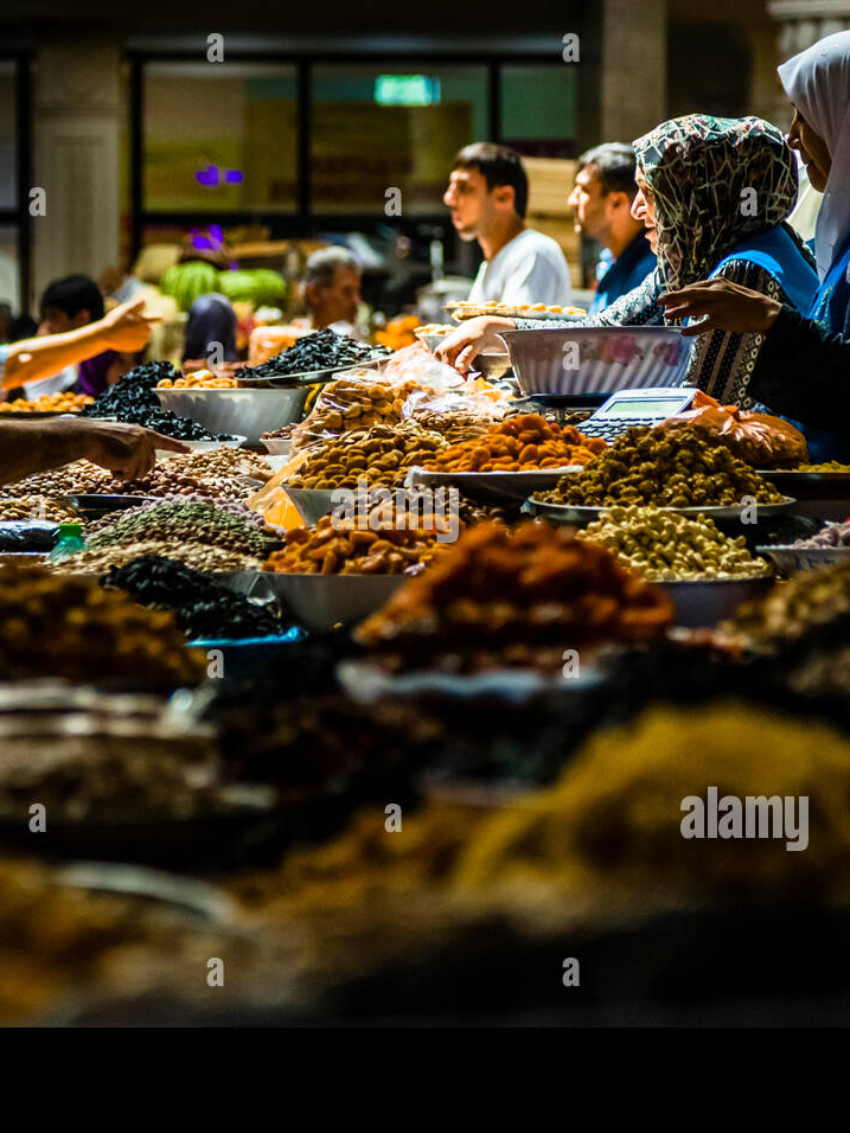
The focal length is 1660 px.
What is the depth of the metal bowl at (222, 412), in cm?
422.3
